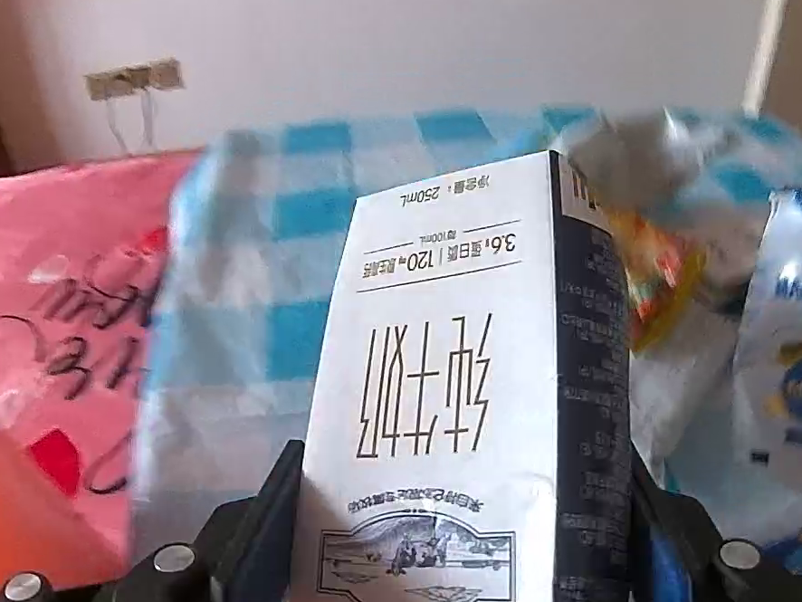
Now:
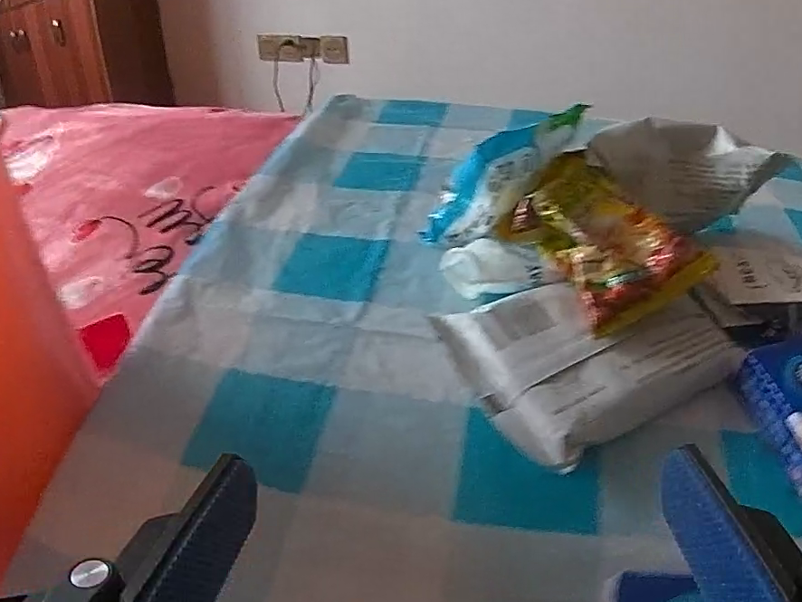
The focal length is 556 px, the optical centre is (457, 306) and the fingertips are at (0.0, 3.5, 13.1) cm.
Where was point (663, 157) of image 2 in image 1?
[622, 153]
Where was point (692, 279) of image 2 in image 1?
[693, 275]
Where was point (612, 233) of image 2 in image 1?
[616, 245]
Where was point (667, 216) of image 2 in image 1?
[644, 213]
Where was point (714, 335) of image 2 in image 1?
[715, 319]
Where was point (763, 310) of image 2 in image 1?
[740, 281]
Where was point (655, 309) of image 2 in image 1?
[675, 312]
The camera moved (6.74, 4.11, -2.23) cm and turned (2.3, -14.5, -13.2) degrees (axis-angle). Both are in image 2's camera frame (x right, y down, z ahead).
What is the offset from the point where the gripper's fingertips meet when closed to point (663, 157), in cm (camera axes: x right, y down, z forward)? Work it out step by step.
Same point in image 1: (622, 153)
Lens distortion: noticeable, but triangulation still works here
With the camera's turn undone = (622, 153) rotated by (-2.3, 14.5, 13.2) degrees = (821, 223)
Disparity in x = 821 - 663 = 158 px
Pixels from centre = 821 - 457 = 364 px
Depth = (focal length * move right - pixels from centre * move ahead) / disparity = (556 * 6.74 - 364 * (-2.23)) / 158 = (3747.44 - (-811.72)) / 158 = 4559.16 / 158 = 28.9 cm
Right of the camera ≈ 11.6 cm
Down from the camera ≈ -8.4 cm
From the fingertips = (right, down, depth) - fingertips = (11.6, -8.4, 28.9) - (0.0, 3.5, 13.1) = (11.6, -11.9, 15.8) cm
Would closing now pinch that exact spot? no
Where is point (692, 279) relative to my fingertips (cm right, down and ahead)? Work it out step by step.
Same point in image 1: (693, 275)
Lens distortion: small
With the camera's turn undone = (693, 275) rotated by (-2.3, 14.5, 13.2) degrees = (881, 376)
Disparity in x = 881 - 692 = 189 px
Pixels from centre = 881 - 457 = 424 px
Depth = (focal length * move right - pixels from centre * move ahead) / disparity = (556 * 6.74 - 424 * (-2.23)) / 189 = (3747.44 - (-945.52)) / 189 = 4692.96 / 189 = 24.8 cm
Right of the camera ≈ 11.3 cm
Down from the camera ≈ -1.3 cm
From the fingertips = (right, down, depth) - fingertips = (11.3, -1.3, 24.8) - (0.0, 3.5, 13.1) = (11.3, -4.8, 11.7) cm
Would closing now pinch that exact spot? no
